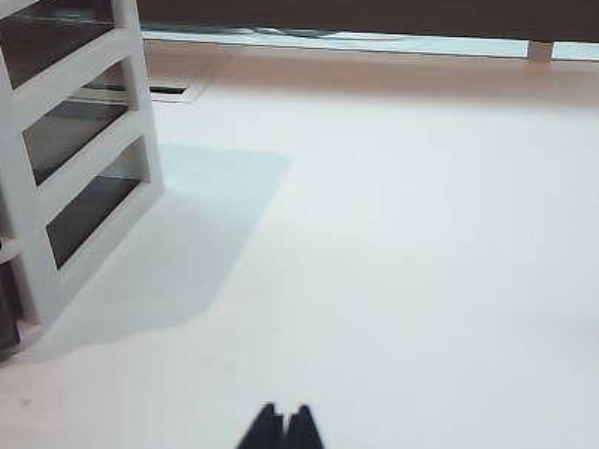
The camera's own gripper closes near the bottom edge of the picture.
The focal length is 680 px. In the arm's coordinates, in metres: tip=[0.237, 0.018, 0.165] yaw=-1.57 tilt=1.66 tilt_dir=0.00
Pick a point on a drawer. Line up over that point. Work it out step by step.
Drawer: pixel (8, 133)
Spot straight below the gripper: below the picture
Offset right in the picture ≈ -0.138 m
Offset up in the picture ≈ 0.192 m
Picture right, in the arm's axes = (cos(yaw), sin(yaw)) = (cos(-1.57), sin(-1.57)) = (0.001, -1.000)
Picture up, in the arm's axes = (-sin(yaw), cos(yaw)) = (1.000, 0.001)
Move = offset right × picture right + offset up × picture up = -0.138 × (0.001, -1.000) + 0.192 × (1.000, 0.001) = (0.192, 0.138) m
Goal = tip + move = (0.237, 0.018) + (0.192, 0.138) = (0.429, 0.156) m
Length of the move = √(0.192² + 0.138²) = 0.236 m
Lined up already (within 0.02 m)? 0.236 ≥ 0.02, so no
